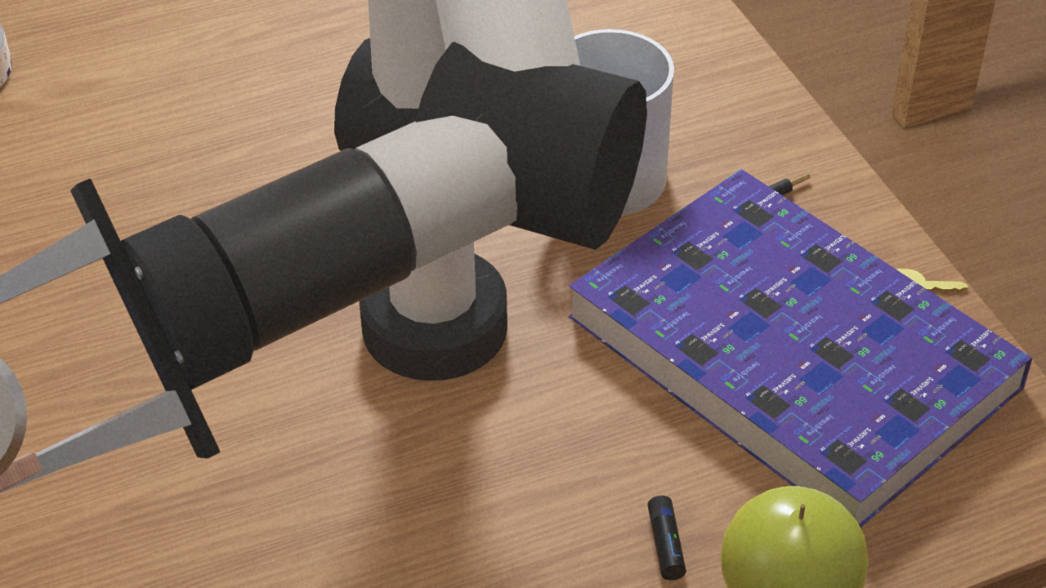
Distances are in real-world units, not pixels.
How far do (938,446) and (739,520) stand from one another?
0.535ft

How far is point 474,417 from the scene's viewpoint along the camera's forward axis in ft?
3.652

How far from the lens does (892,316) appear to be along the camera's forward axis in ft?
3.710

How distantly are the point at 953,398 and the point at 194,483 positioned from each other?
0.449 meters

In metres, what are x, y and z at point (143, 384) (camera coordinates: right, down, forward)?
(-0.234, 0.056, 1.134)

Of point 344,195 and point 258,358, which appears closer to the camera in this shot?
point 344,195

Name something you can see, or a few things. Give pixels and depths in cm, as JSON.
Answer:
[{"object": "book", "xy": [799, 344], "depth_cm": 111.5}]

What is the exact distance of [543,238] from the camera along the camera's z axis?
122.3 cm

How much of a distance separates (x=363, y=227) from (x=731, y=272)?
1.649 ft

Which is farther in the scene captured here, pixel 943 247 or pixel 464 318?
pixel 943 247

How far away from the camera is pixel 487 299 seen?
44.67 inches

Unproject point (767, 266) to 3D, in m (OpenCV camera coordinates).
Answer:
(0.155, -0.017, 1.162)

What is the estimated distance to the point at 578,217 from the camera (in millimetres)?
718

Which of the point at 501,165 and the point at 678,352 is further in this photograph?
the point at 678,352

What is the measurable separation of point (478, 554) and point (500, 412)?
0.349 ft

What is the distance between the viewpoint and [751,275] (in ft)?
3.795

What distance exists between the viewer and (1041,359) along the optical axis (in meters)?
2.420

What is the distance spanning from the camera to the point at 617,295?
1145 millimetres
